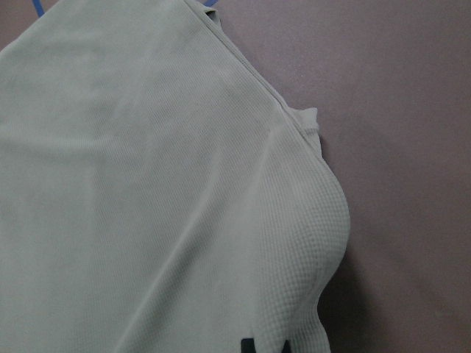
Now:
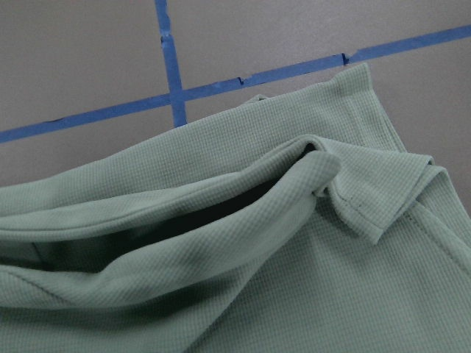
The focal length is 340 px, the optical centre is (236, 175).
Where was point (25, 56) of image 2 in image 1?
out of view
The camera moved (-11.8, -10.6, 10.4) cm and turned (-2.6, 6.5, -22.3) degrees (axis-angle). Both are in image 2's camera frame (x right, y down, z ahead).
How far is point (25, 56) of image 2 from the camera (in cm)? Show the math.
In image 1: out of view, so can't triangulate
Depth by eye ~ 27.6 cm
